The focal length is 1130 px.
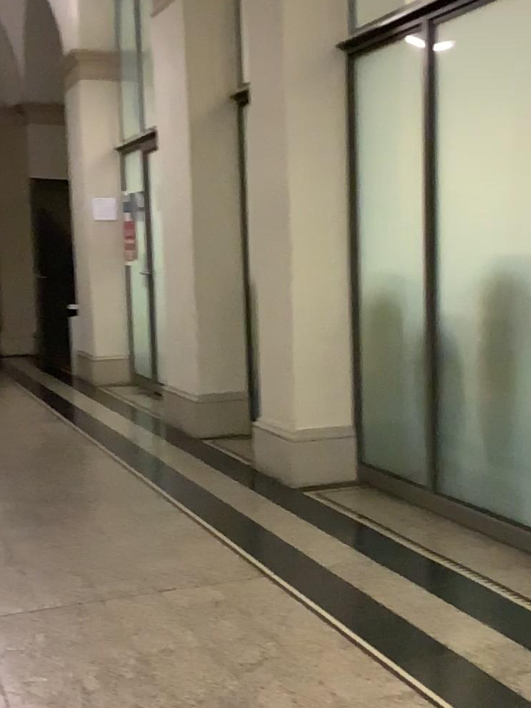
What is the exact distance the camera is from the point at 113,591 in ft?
12.9

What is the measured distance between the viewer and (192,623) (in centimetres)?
359

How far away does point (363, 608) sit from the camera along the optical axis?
12.0 ft

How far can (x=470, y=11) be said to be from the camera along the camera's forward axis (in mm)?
4476

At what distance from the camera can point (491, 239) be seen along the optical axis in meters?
4.38

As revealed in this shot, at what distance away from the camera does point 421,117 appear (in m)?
4.88

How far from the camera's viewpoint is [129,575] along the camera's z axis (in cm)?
412

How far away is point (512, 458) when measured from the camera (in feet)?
14.3

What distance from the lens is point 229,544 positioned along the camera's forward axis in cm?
449
